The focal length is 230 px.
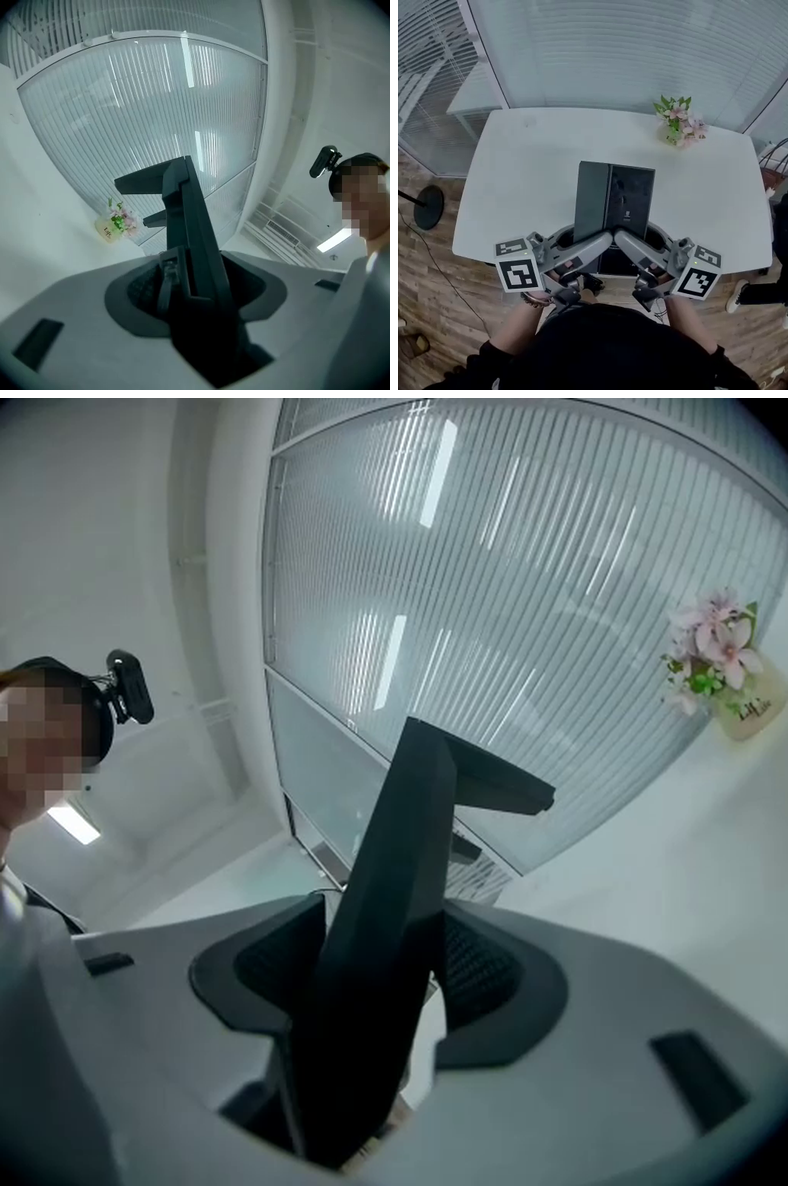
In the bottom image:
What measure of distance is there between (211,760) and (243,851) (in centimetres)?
110.9

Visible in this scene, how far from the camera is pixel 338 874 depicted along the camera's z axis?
7.827 feet

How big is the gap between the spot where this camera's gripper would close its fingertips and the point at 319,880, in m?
2.513

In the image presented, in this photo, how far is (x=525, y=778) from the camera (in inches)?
6.03

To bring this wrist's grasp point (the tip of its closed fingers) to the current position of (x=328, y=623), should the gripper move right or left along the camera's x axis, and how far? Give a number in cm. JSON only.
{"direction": "left", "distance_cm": 21.0}

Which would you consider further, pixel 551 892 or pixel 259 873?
pixel 259 873

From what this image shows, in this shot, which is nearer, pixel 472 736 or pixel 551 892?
pixel 551 892

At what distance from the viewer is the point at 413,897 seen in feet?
0.322

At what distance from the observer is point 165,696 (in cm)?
140.0

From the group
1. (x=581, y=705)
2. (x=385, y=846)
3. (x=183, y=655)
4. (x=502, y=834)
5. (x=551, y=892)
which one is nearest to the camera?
(x=385, y=846)

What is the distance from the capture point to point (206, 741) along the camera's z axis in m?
2.004

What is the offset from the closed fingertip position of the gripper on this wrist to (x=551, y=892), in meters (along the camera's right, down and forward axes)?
(0.361, 0.168, 0.335)

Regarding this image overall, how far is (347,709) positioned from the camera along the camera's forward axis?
0.859m

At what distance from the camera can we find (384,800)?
0.114 metres

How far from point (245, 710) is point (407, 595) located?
5.712ft

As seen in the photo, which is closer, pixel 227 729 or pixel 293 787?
pixel 293 787

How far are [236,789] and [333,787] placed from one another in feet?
7.652

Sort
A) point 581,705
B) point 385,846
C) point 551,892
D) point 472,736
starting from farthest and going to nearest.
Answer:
point 472,736 > point 551,892 > point 581,705 > point 385,846

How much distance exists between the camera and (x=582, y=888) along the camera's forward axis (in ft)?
1.172

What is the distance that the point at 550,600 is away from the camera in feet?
1.075

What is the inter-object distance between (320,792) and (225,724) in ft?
5.700

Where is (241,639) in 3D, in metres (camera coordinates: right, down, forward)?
(-0.970, -0.991, 1.151)

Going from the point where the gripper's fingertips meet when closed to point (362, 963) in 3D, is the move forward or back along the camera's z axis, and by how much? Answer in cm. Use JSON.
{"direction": "back", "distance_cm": 2.5}

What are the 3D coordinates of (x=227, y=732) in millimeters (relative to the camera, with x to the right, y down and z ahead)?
(-1853, -661, 2187)

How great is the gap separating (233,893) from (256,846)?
59.2cm

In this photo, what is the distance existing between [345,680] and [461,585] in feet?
1.660

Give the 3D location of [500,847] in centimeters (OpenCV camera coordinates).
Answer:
(32.9, 17.2, 68.3)
